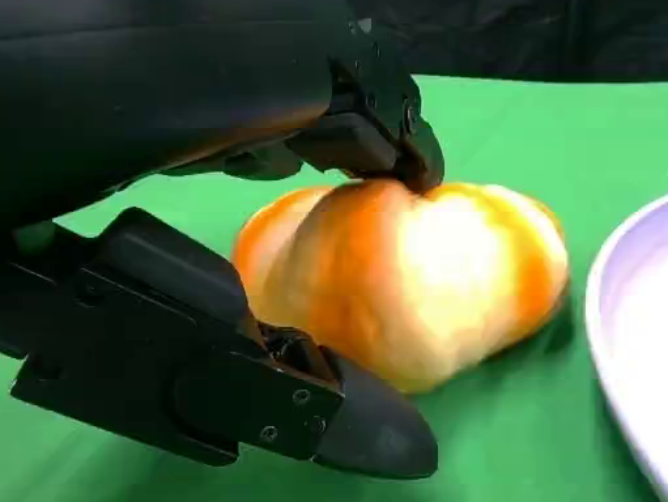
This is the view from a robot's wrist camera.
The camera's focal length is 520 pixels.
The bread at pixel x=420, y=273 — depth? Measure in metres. The bread at pixel x=420, y=273 sits about 0.120 m away.
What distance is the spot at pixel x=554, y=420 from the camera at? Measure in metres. Roughly 0.127 m from the viewpoint.
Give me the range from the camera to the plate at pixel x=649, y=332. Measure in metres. It's roughly 0.142 m from the lens.
